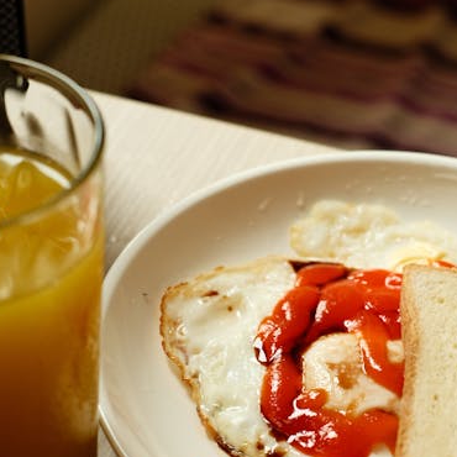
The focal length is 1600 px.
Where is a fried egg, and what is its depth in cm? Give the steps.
Pixel: (326, 362)
Opposite edges: (225, 448), (383, 206)
Apparent size = √((383 − 225)² + (448 − 206)²) = 289 px
Physical size ≈ 9.5 cm
Distance = focal length × physical size ÷ apparent size = 1600 × 9.5 ÷ 289 = 52.6 cm
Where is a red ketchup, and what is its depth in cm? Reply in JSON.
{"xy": [309, 322], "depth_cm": 53.0}
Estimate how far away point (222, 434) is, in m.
0.50
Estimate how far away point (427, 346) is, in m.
0.50
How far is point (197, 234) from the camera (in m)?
0.57
